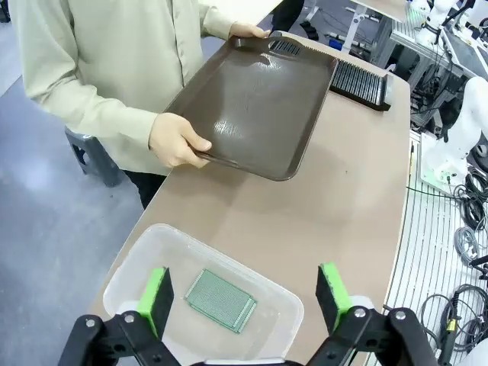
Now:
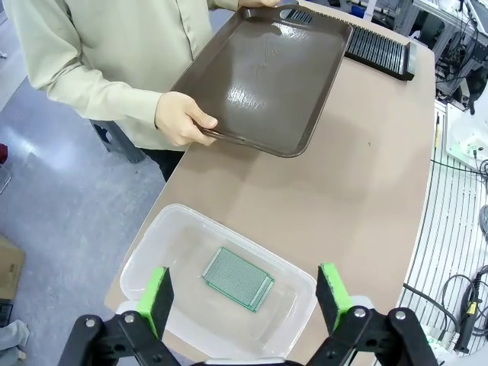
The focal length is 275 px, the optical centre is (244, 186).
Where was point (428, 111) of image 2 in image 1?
[403, 140]
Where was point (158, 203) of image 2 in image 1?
[141, 224]
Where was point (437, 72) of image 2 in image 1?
[411, 104]
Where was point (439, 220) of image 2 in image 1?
[415, 244]
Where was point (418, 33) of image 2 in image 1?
[393, 66]
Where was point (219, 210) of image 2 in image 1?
[203, 232]
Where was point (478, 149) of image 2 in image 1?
[451, 175]
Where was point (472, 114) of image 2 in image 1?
[445, 142]
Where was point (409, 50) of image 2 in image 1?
[386, 82]
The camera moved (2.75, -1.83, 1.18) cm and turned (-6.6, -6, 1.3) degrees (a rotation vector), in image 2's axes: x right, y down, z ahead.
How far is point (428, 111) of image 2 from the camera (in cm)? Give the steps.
In image 1: (403, 140)
Lens distortion: too large to triangulate
Depth ≈ 68.0 cm
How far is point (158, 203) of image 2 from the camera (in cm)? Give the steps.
In image 1: (141, 224)
Lens distortion: too large to triangulate
Depth ≈ 61.2 cm
